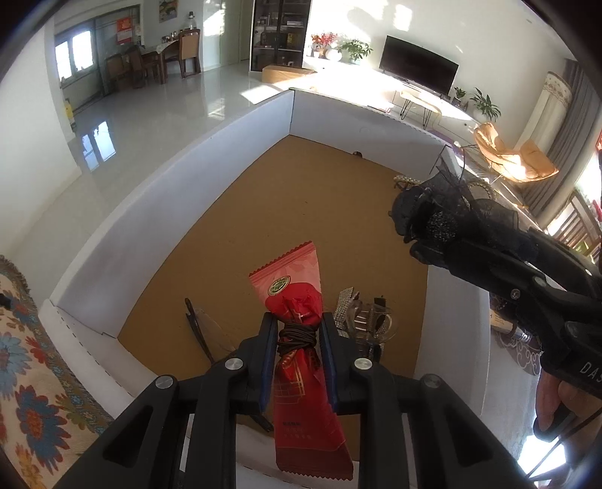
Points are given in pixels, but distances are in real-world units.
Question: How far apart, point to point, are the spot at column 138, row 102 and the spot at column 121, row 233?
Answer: Best guess: 3.440 m.

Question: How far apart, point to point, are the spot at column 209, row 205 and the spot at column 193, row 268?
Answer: Best guess: 0.089 m.

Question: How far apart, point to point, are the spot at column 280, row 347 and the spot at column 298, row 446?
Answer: Best guess: 0.051 m.

